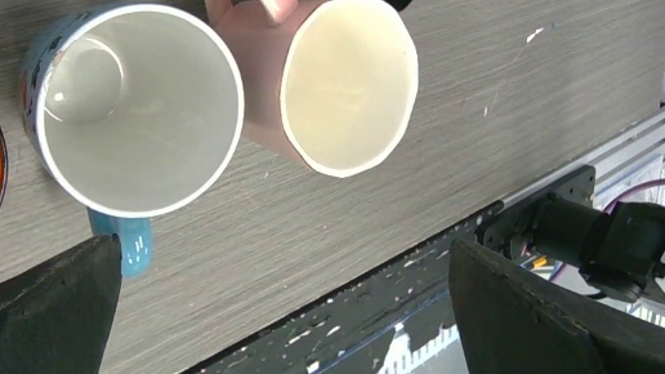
1. how far left or right do the fingers have to go to be in line with the pink cup at column 325, row 52
Measure in metres.
0.019 to the right
2. Q: lateral offset of the light blue cup at column 130, row 89 from the end effector's fingertips. Measure in metres.
0.083 to the left
3. How far is the light blue cup at column 130, row 89 in front of your fingers, counting only the direction they point, in metres?
0.143
4. how far till the fingertips are even with the pink cup at column 325, row 52
Measure in metres.
0.142
